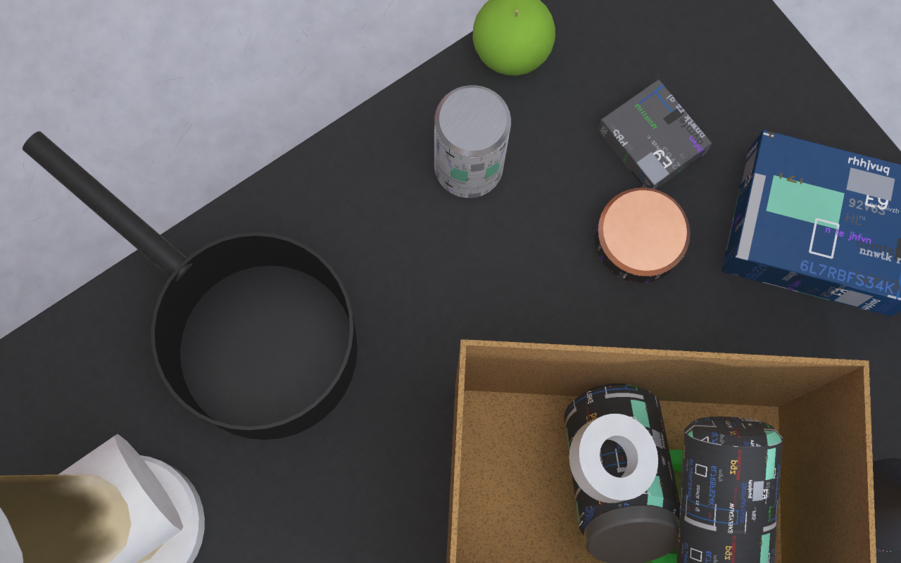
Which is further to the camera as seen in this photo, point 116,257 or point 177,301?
point 116,257

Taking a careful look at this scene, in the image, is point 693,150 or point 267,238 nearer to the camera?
point 267,238

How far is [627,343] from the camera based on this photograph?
1083 millimetres

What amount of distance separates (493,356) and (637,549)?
196 mm

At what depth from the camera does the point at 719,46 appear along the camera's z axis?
45.56 inches

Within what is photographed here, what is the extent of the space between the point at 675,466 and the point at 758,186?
0.872ft

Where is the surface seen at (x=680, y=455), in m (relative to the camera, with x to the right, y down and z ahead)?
(0.198, 0.150, 1.008)

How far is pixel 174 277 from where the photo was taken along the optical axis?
0.99 metres

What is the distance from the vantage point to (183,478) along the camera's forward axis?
1.02 m

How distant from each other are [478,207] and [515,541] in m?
0.31

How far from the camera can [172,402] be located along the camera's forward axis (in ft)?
3.49

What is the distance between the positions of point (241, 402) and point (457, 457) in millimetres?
296

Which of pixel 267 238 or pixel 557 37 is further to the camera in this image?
pixel 557 37

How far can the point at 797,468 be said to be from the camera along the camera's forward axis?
3.284ft

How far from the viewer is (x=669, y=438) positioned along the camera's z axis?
3.476ft

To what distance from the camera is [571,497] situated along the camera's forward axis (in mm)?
1045

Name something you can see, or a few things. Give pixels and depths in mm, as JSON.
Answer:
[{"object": "can", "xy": [642, 235], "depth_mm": 1072}, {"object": "pot", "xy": [235, 318], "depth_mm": 1079}]

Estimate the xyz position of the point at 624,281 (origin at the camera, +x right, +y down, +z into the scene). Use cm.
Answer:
(16.3, 0.0, 109.8)
